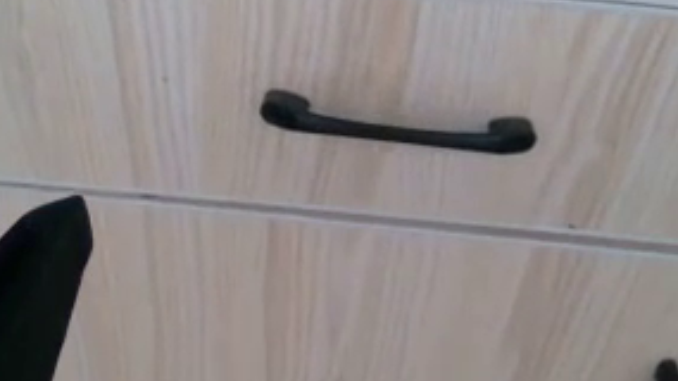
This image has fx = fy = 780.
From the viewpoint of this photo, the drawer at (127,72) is 37.1 cm away.
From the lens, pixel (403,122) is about 37.8 cm away.
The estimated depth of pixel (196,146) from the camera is 39.5 cm.
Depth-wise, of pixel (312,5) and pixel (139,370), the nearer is pixel (312,5).
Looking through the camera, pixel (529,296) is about 45.1 cm away.
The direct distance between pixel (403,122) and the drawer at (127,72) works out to 13.4 cm.
